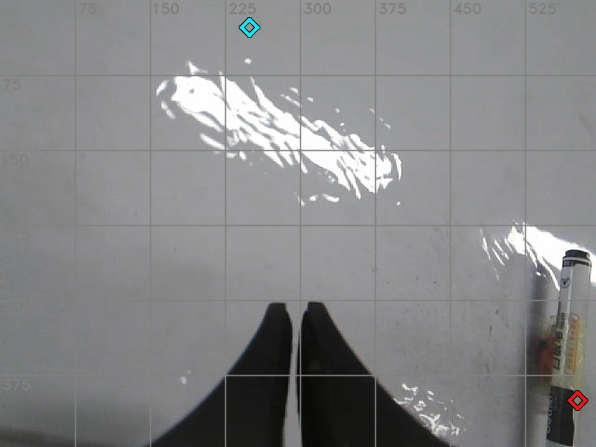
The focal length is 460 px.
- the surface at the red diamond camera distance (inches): 9.8
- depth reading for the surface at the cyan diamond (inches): 8.9
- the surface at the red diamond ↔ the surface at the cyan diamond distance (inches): 10.3
